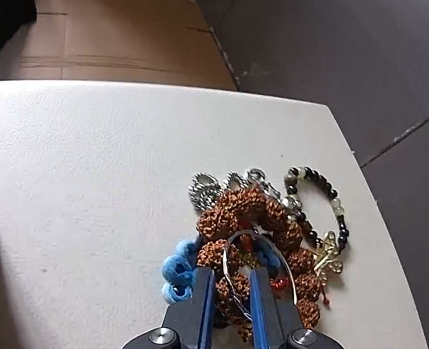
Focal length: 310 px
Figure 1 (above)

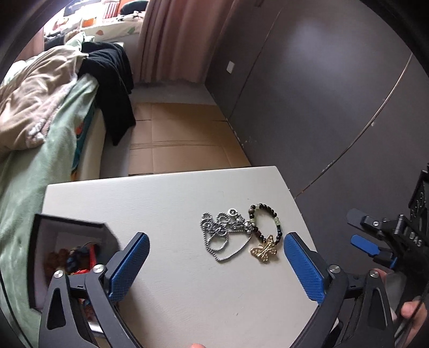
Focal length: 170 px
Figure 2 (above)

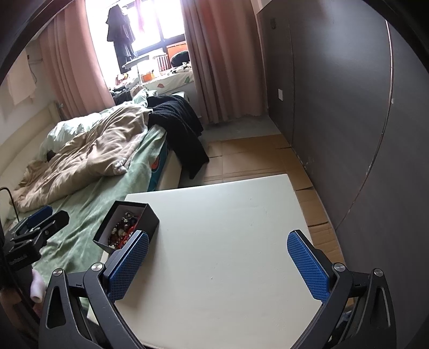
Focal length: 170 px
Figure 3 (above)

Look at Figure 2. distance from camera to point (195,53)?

42.3 inches

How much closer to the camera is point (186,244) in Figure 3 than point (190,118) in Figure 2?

30.5 inches

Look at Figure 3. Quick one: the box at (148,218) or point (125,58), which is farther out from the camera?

point (125,58)

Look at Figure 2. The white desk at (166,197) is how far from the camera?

8.9 inches

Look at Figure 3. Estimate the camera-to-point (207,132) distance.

63.2 inches

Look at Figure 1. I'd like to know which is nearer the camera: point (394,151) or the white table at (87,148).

the white table at (87,148)

